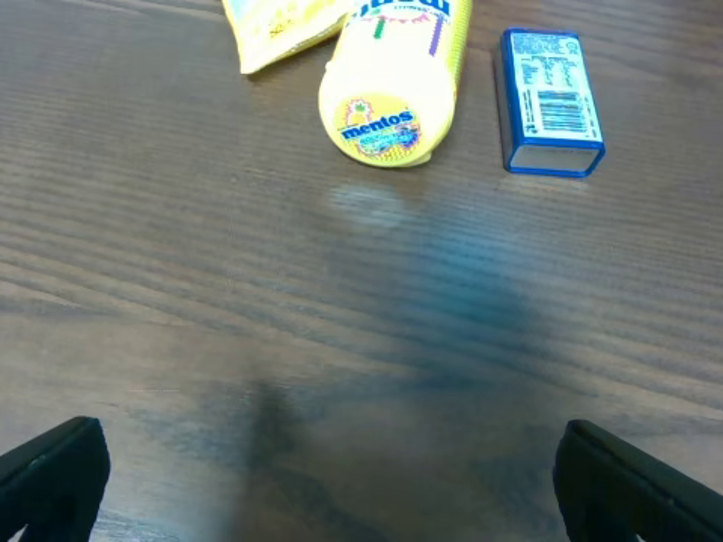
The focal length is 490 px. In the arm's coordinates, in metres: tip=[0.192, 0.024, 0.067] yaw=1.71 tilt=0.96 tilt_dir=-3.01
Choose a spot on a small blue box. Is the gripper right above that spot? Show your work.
Small blue box: at (553, 140)
Where the gripper would land: (321, 486)
Gap right in the picture ~ 0.099 m
Gap up in the picture ~ 0.136 m
Picture right, in the arm's axes = (cos(yaw), sin(yaw)) = (cos(1.71), sin(1.71)) = (-0.139, 0.990)
Picture up, in the arm's axes = (-sin(yaw), cos(yaw)) = (-0.990, -0.139)
Move = gap right * picture right + gap up * picture up = 0.099 * (-0.139, 0.990) + 0.136 * (-0.990, -0.139) = (-0.148, 0.079) m
New position = tip + move = (0.192, 0.024) + (-0.148, 0.079) = (0.044, 0.103) m
Distance to move = sqrt((-0.148)**2 + 0.079**2) = 0.168 m
Lined up (within 0.02 m)? 0.168 >= 0.02, so no
